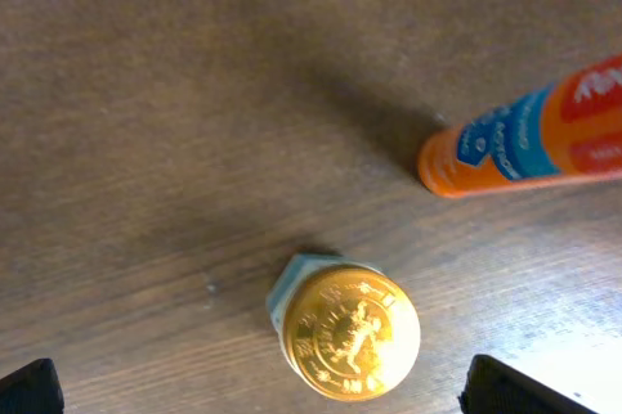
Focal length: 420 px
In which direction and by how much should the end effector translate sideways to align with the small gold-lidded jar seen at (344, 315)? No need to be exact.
From here, 1 inch right.

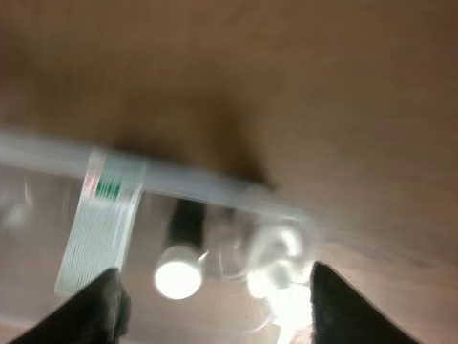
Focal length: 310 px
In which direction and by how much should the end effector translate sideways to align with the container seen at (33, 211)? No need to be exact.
From here, 7 inches left.

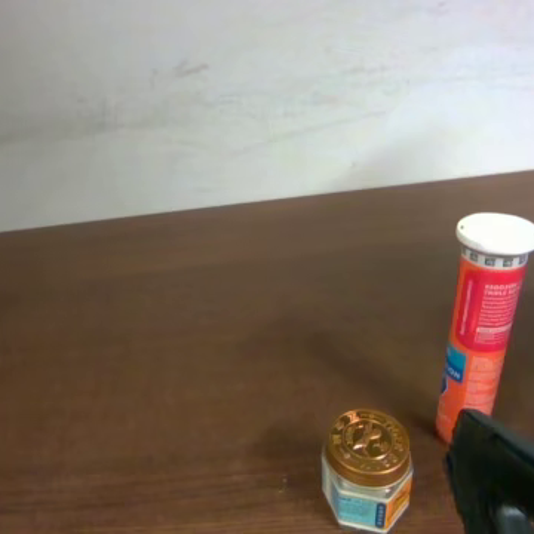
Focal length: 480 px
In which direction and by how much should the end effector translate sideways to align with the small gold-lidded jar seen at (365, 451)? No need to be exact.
From here, 3 inches right.

